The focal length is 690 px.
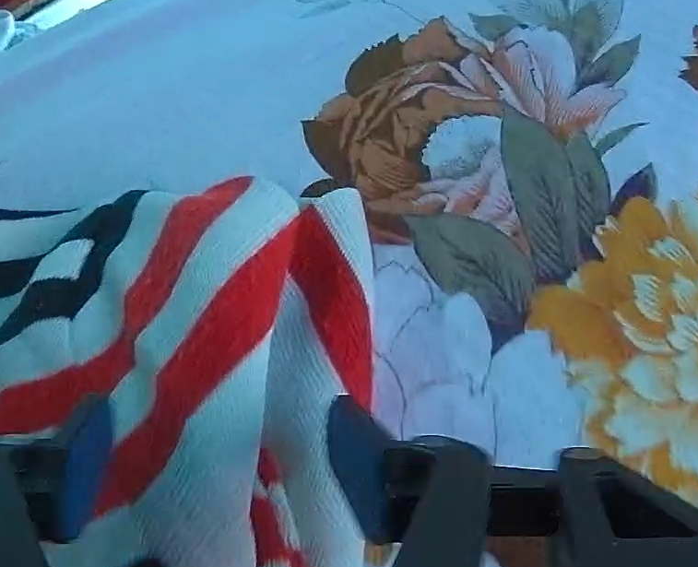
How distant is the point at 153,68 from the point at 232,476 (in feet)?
0.864

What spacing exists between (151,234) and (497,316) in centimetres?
11.2

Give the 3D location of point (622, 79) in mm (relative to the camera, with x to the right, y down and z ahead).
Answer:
(108, -75, 244)

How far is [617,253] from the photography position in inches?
8.20

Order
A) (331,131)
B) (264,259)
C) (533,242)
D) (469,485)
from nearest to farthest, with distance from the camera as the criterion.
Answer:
1. (469,485)
2. (264,259)
3. (533,242)
4. (331,131)

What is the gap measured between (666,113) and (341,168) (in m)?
0.128

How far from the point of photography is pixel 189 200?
0.216 meters

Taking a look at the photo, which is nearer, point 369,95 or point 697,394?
point 697,394

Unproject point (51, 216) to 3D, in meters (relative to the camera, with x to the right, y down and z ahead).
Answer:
(-0.116, -0.026, 0.251)

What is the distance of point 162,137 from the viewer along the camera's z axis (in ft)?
1.017

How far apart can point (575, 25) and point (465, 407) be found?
6.69 inches

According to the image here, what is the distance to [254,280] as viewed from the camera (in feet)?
0.623

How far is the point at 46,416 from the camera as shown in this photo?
0.606 feet

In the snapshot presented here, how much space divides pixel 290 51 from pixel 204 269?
16.6cm

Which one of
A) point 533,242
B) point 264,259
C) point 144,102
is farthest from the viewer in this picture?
point 144,102

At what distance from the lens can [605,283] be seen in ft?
0.670

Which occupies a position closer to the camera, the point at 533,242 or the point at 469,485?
the point at 469,485

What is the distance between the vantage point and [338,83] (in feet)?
0.963

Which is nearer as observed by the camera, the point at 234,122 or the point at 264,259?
the point at 264,259

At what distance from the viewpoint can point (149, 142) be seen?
1.021 feet

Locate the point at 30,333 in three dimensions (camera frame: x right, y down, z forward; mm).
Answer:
(-101, 17, 204)

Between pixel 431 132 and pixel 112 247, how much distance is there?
12.7 cm

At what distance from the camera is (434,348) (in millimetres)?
213
